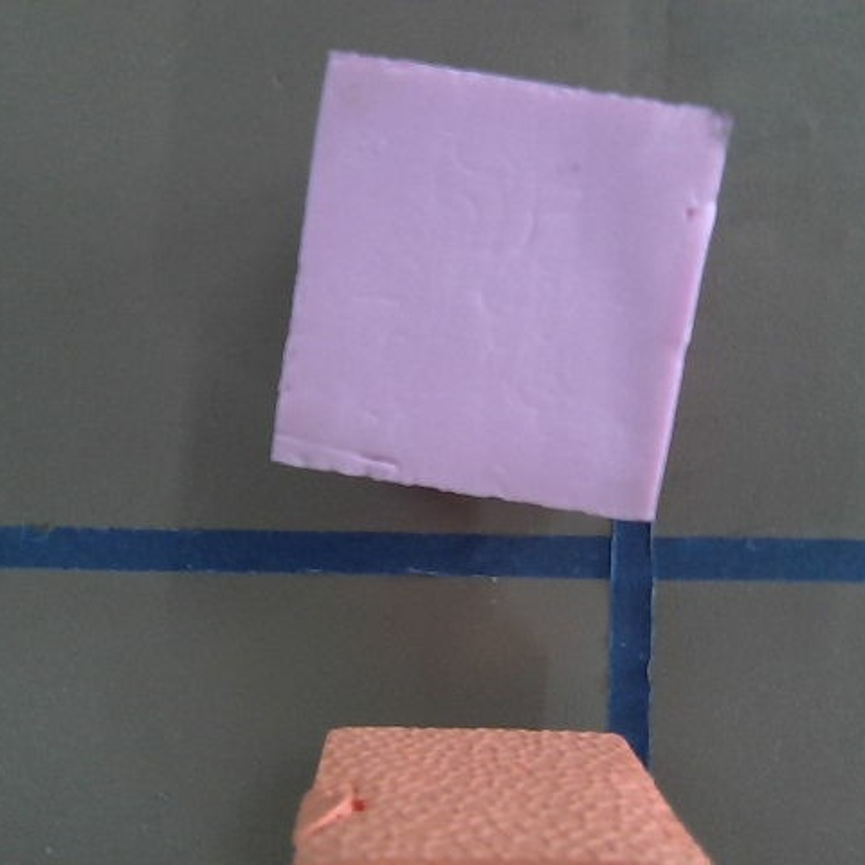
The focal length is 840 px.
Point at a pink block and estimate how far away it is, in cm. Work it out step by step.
Pixel: (500, 287)
Edge pixels: (465, 494), (530, 81)
Size in the image = sqrt((530 - 465)^2 + (494 - 81)^2) = 418 px
True size: about 6.3 cm
Depth = focal length * true size / size in the image = 840 * 6.3 / 418 = 12.7 cm
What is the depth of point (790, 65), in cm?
17.8
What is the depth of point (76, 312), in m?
0.185
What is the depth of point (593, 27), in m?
0.178
